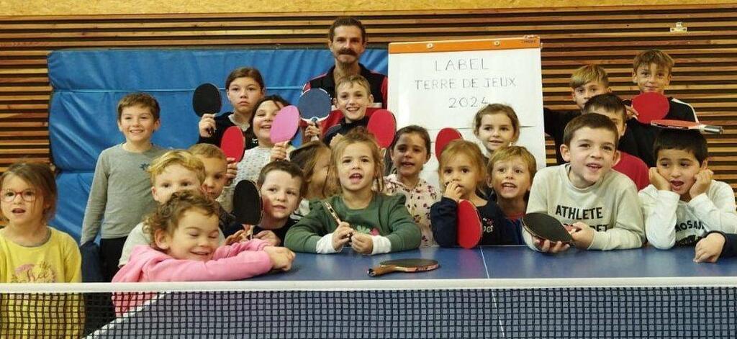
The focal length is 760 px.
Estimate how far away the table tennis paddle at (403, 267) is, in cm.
315.8
